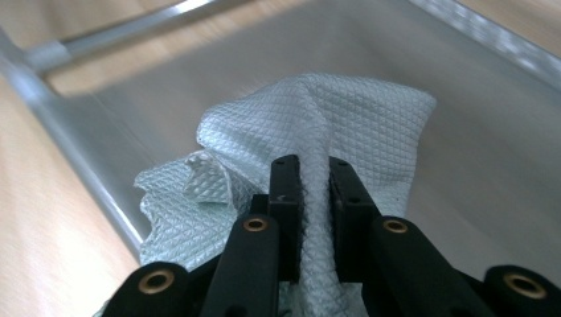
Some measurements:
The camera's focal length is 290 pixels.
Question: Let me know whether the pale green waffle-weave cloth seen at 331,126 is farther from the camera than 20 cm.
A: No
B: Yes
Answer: A

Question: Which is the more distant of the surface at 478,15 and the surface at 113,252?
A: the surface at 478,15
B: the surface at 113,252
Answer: A

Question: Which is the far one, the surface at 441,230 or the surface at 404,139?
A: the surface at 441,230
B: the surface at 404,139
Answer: A

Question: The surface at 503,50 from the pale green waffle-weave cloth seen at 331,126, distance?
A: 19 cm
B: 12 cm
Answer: A

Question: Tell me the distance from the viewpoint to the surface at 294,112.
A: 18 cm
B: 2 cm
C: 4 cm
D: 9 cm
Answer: D

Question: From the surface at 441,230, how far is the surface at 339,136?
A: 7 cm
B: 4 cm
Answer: A

